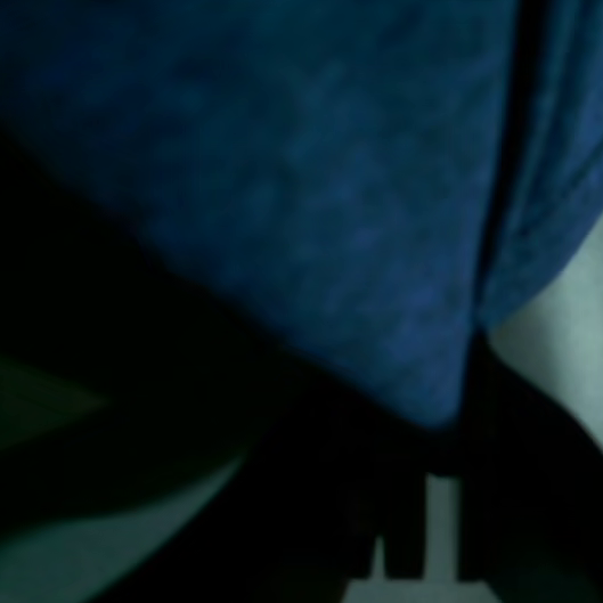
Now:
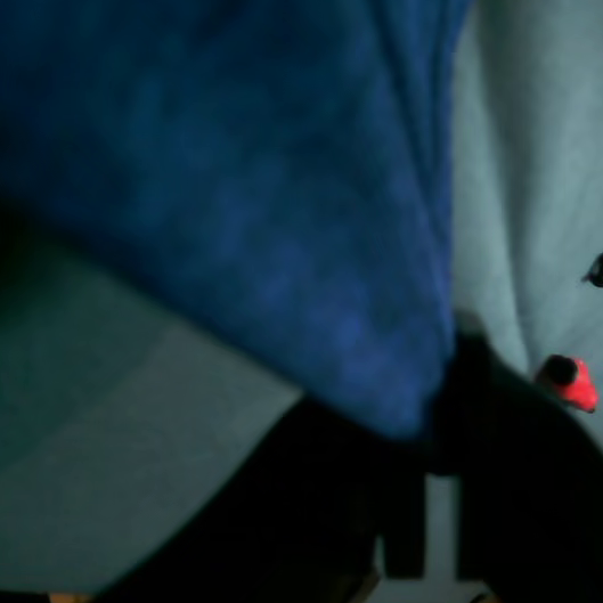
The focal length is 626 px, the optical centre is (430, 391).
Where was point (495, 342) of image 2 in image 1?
hidden
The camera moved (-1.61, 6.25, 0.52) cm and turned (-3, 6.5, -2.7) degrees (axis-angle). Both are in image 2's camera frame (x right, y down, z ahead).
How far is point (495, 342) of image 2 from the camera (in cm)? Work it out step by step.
Match in image 1: hidden, so can't triangulate
Estimated depth: about 24.9 cm
